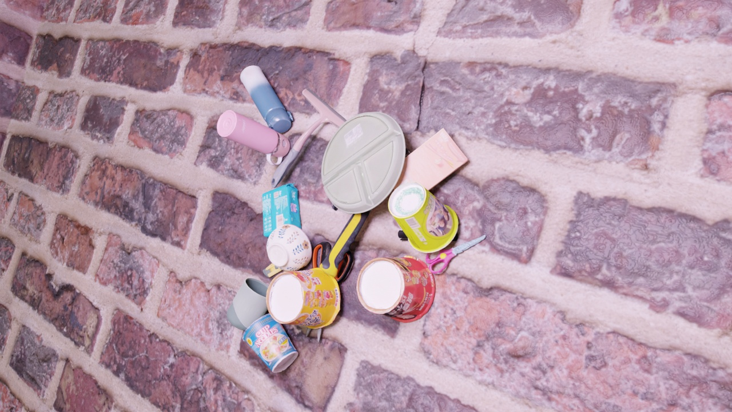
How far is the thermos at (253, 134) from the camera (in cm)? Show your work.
Opposite edges: (218, 117), (286, 154)
True size across the view ≈ 19.0 cm
Apparent size = √((286 − 218)² + (154 − 117)²) = 77 px
Focal length ≈ 520 px
Depth = focal length × true size ÷ apparent size = 520 × 19.0 ÷ 77 = 128.3 cm
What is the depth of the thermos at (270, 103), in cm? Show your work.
Opposite edges: (244, 68), (287, 131)
True size across the view ≈ 20.3 cm
Apparent size = √((287 − 244)² + (131 − 68)²) = 76 px
Depth = focal length × true size ÷ apparent size = 520 × 20.3 ÷ 76 = 138.9 cm
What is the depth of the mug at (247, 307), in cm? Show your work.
Opposite edges: (263, 282), (237, 328)
True size across the view ≈ 12.8 cm
Apparent size = √((263 − 237)² + (328 − 282)²) = 53 px
Depth = focal length × true size ÷ apparent size = 520 × 12.8 ÷ 53 = 125.6 cm
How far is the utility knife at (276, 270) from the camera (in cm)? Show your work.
Opposite edges: (263, 273), (310, 244)
True size across the view ≈ 13.4 cm
Apparent size = √((310 − 263)² + (273 − 244)²) = 55 px
Depth = focal length × true size ÷ apparent size = 520 × 13.4 ÷ 55 = 126.7 cm
